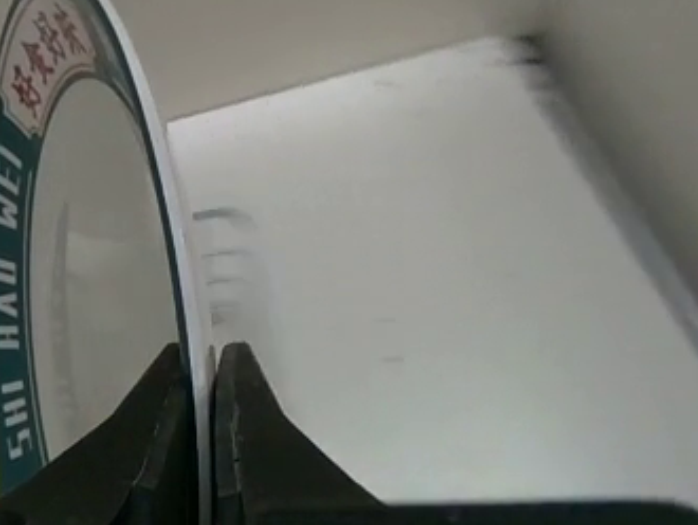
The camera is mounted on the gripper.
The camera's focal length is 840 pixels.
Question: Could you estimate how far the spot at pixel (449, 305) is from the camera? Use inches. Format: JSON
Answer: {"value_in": 23.9}

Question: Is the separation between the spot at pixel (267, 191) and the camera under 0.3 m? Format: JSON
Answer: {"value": false}

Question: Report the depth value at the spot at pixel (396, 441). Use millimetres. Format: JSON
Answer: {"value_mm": 557}

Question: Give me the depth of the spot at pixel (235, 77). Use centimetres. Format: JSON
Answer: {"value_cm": 64.7}

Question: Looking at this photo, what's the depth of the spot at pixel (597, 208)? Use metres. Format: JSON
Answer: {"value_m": 0.655}

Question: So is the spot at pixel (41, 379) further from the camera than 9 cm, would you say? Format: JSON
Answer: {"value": true}

